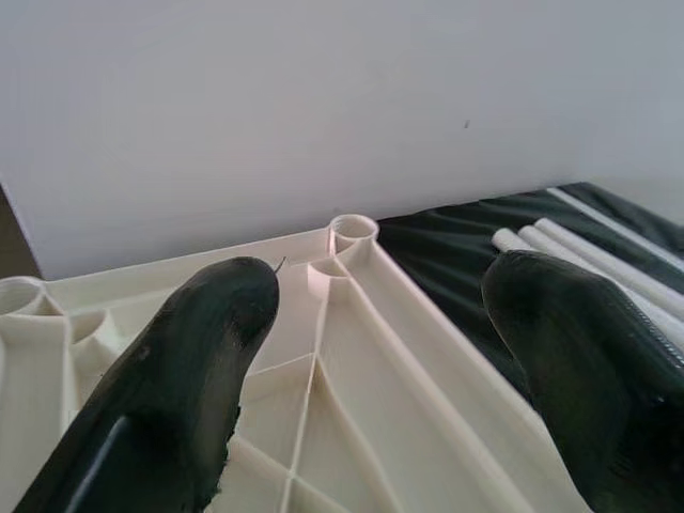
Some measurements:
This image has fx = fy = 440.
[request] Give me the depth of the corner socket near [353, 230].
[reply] About 51 centimeters.
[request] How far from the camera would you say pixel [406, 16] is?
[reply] About 41 centimeters.
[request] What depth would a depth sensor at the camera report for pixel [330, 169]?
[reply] About 46 centimeters.
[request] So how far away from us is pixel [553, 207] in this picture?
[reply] About 63 centimeters.
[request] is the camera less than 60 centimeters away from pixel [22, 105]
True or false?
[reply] True.
